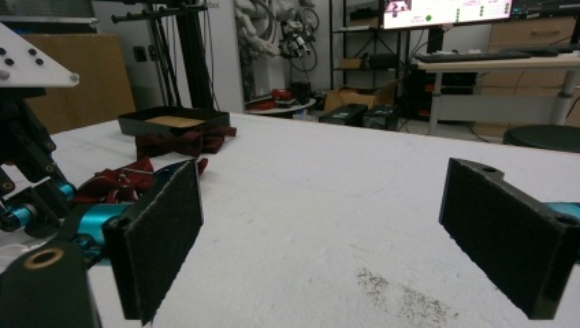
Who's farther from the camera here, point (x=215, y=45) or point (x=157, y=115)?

Looks like point (x=215, y=45).

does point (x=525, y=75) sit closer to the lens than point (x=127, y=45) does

No

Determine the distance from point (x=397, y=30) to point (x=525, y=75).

It's about 3.7 feet.

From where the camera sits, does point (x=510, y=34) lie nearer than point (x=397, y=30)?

No

